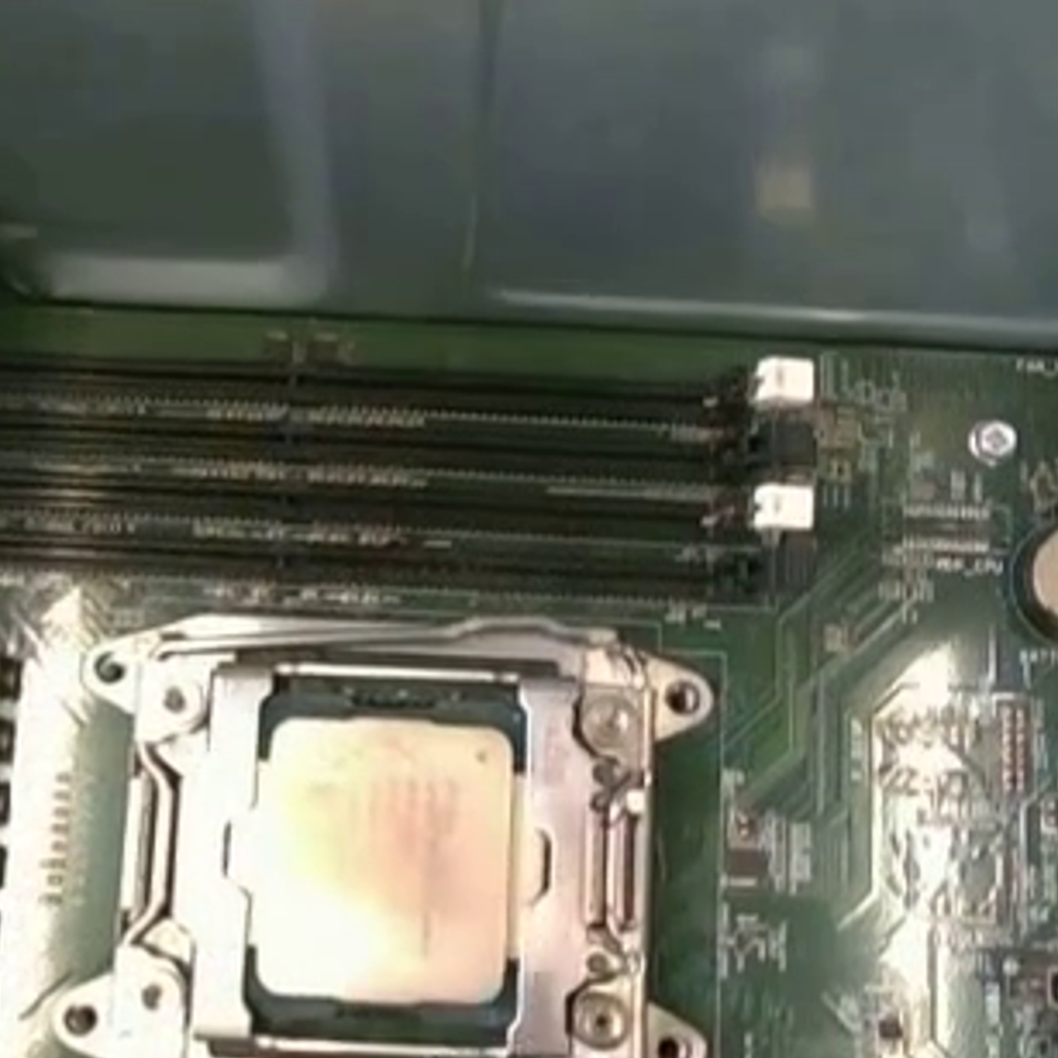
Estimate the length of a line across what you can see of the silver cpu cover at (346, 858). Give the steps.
Actual size ≈ 8.2 cm
Opposite edges: (125, 854), (649, 865)
Apparent size = sqrt((649 - 125)^2 + (865 - 854)^2) = 524 px
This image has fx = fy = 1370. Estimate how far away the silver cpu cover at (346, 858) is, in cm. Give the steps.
Distance from the camera = focal length * actual size / apparent size = 1370 * 8.2 / 524 = 21.4 cm
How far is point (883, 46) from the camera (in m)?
0.152
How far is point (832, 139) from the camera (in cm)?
17.3
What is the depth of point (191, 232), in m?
0.214
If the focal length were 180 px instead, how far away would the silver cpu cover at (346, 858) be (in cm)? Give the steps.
Distance from the camera = focal length * actual size / apparent size = 180 * 8.2 / 524 = 2.8 cm
